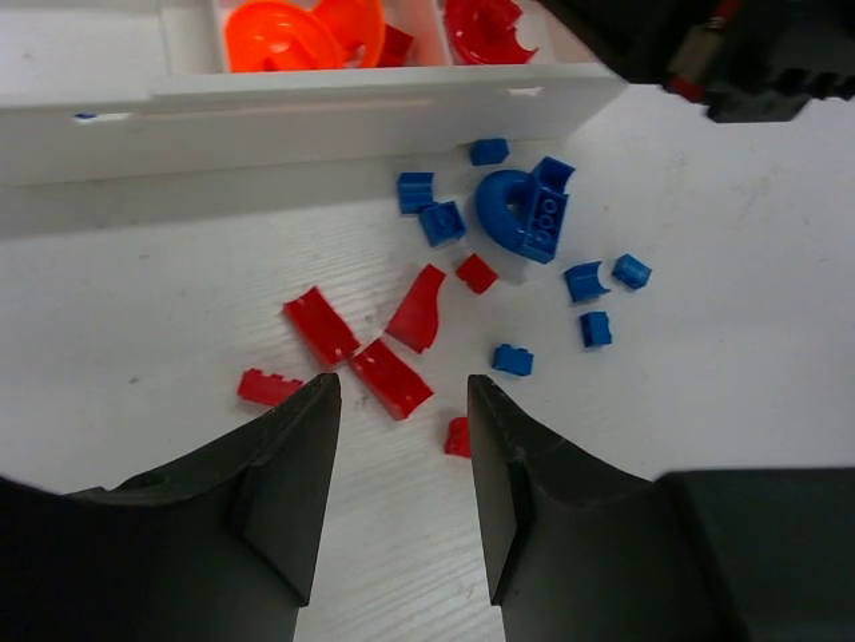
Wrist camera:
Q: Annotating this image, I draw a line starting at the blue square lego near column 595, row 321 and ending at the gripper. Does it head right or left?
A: left
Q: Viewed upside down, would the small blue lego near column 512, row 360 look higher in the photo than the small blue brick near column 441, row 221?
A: yes
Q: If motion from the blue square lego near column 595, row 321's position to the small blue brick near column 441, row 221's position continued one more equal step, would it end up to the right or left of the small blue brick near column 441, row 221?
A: left
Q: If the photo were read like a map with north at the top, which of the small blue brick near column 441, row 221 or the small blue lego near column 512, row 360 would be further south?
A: the small blue lego
